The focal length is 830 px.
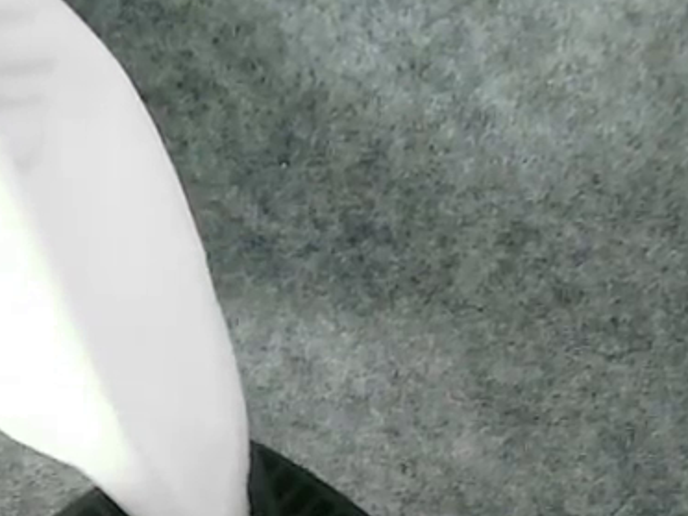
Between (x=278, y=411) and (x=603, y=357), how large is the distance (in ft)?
0.25

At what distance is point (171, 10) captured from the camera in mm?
166

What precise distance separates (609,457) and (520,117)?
84 mm

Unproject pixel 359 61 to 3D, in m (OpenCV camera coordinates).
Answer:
(0.003, -0.039, 0.173)

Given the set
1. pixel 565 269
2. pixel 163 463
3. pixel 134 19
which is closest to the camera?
pixel 163 463

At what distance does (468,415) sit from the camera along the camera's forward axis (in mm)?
195

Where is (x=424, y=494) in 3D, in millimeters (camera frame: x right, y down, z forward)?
(19, 57, 199)

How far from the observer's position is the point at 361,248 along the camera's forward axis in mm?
183

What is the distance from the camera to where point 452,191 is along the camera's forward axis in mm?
182

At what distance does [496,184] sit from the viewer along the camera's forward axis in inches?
7.20

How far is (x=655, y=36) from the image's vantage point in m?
0.18

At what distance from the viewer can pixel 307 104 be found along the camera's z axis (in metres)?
0.17

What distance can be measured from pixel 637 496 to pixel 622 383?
0.03 meters

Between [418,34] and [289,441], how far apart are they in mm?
93

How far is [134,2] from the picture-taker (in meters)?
0.17

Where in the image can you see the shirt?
(26, 235)

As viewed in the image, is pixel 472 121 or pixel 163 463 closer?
pixel 163 463

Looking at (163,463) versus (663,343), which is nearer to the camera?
(163,463)
